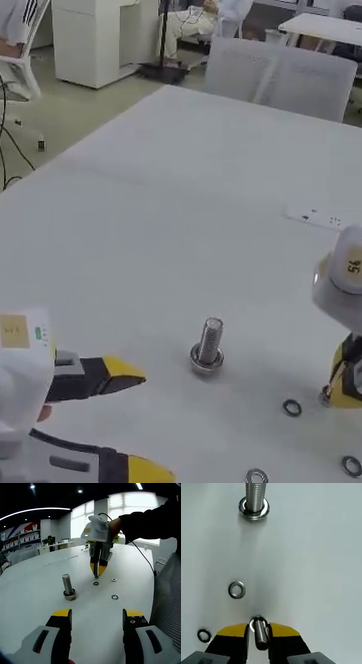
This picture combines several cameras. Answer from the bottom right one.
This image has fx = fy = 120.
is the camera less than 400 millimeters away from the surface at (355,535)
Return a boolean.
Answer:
true
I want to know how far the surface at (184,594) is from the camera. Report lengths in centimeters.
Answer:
around 12.1 centimeters
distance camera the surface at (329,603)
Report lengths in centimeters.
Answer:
around 15.0 centimeters
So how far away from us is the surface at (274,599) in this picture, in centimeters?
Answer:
around 13.9 centimeters
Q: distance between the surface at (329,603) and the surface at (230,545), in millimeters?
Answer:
around 145 millimeters
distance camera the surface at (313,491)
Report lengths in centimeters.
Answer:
around 16.8 centimeters
